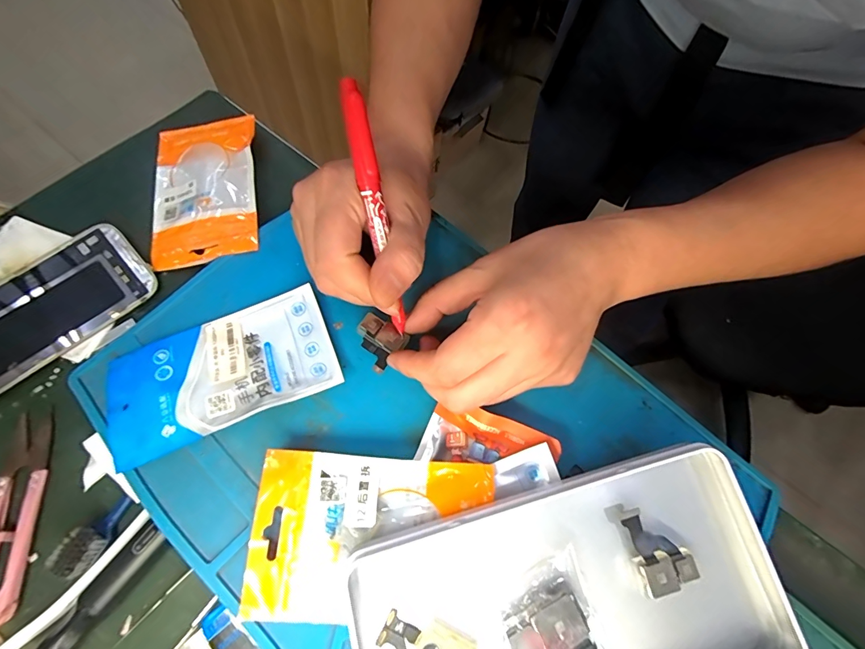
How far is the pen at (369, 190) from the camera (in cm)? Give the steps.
Edges: (348, 76), (399, 332)
Physical span parallel to the image plane: about 13.7 cm
Apparent span = sqrt((399 - 348)^2 + (332 - 76)^2) = 261 px
Focal length: about 400 px
Distance from the camera = focal length * physical span / apparent span = 400 * 13.7 / 261 = 21.0 cm
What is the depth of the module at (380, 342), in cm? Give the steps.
Edges: (362, 320), (404, 349)
Physical span parallel to the image plane: about 3.1 cm
Apparent span = sqrt((404 - 362)^2 + (349 - 320)^2) = 51 px
Distance from the camera = focal length * physical span / apparent span = 400 * 3.1 / 51 = 24.3 cm
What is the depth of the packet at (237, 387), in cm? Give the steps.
Edges: (105, 421), (326, 330)
Physical span parallel to the image plane: about 13.7 cm
Apparent span = sqrt((326 - 105)^2 + (421 - 330)^2) = 239 px
Distance from the camera = focal length * physical span / apparent span = 400 * 13.7 / 239 = 22.9 cm
